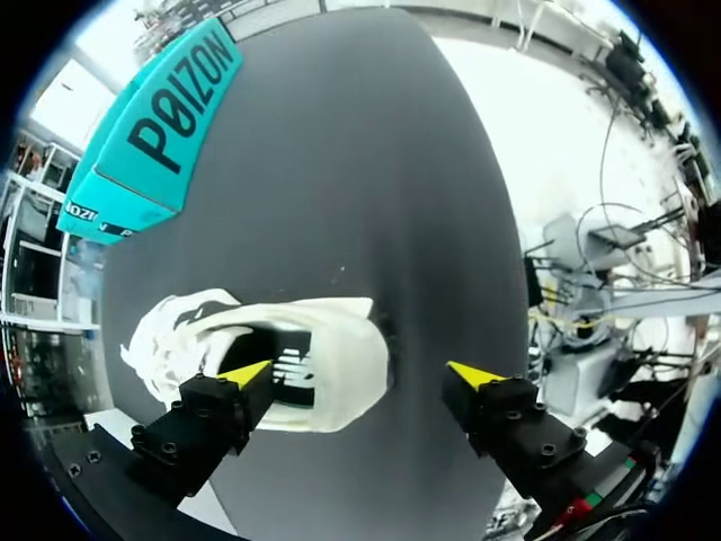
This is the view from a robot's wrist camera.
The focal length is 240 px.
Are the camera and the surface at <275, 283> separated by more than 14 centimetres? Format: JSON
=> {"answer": true}
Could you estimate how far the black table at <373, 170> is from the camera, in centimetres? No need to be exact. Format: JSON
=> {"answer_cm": 22}
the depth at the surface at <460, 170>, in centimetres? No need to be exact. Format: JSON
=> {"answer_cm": 21}
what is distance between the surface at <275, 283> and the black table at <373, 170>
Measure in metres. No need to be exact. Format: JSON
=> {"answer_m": 0.15}
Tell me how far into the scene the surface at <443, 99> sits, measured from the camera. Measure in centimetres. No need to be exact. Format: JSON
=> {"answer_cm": 23}
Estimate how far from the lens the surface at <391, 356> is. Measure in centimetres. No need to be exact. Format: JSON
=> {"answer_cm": 20}
